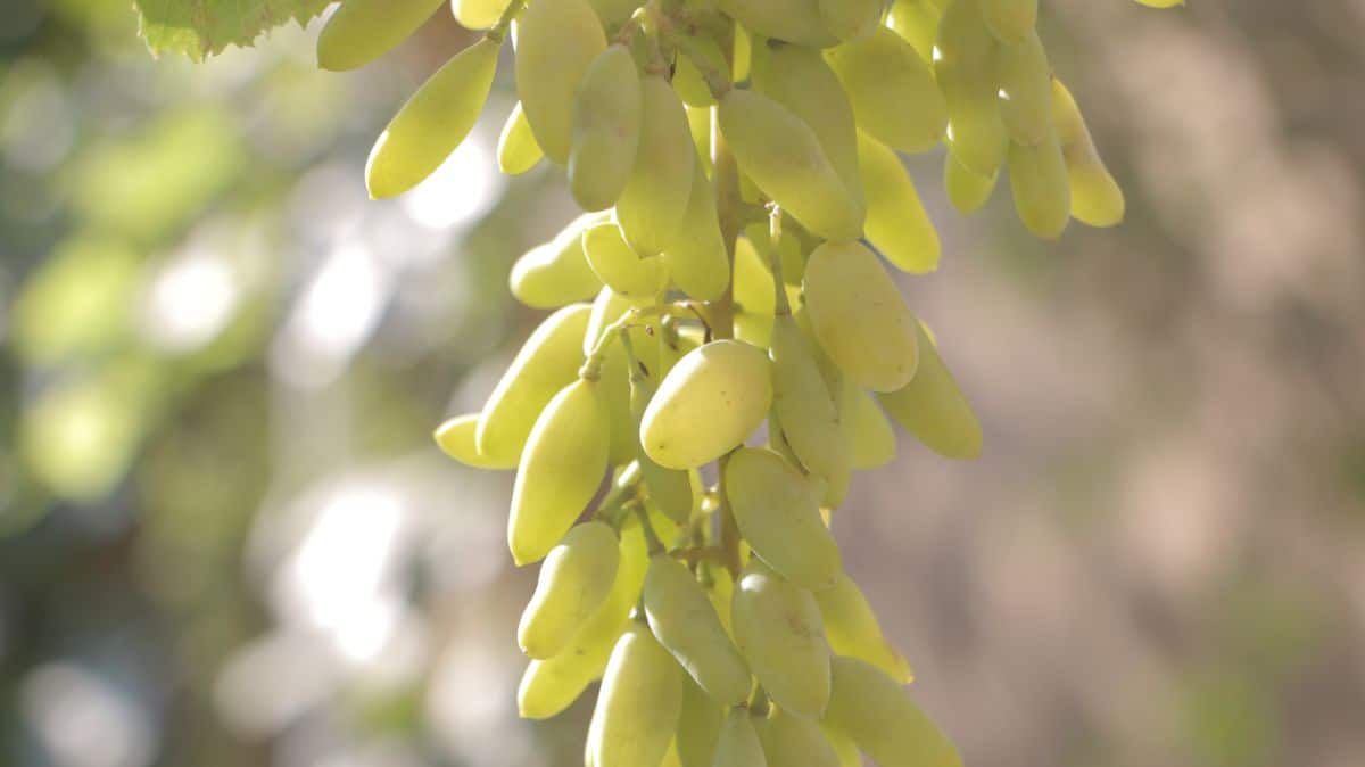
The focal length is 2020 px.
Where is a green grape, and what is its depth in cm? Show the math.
Location: (588, 638)
Endpoints: (534, 718), (643, 533)
Size in pixels = √((643 − 534)² + (718 − 533)²) = 215 px
Physical size ≈ 3.5 cm
Distance = focal length × physical size ÷ size in pixels = 2020 × 3.5 ÷ 215 = 32.9 cm
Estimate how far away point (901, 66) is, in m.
0.309
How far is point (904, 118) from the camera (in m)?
0.310
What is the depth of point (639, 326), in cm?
32.0
